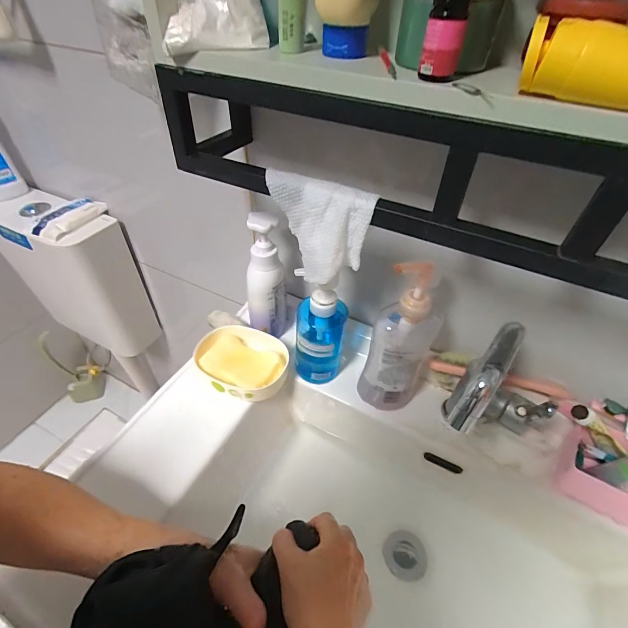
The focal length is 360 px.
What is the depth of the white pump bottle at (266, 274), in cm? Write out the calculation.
Edge pixels: (263, 212), (267, 333)
True size ~ 18.3 cm
Size in the image = sqrt((267 - 263)**2 + (333 - 212)**2) = 121 px
Distance = focal length * true size / size in the image = 360 * 18.3 / 121 = 54.4 cm
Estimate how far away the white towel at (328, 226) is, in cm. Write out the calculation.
Edge pixels: (321, 180), (321, 285)
True size ~ 10.7 cm
Size in the image = 285 - 180 = 105 px
Distance = focal length * true size / size in the image = 360 * 10.7 / 105 = 36.7 cm
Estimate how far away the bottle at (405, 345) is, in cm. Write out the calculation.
Edge pixels: (428, 262), (378, 409)
True size ~ 19.8 cm
Size in the image = sqrt((428 - 378)**2 + (409 - 262)**2) = 155 px
Distance = focal length * true size / size in the image = 360 * 19.8 / 155 = 46.0 cm
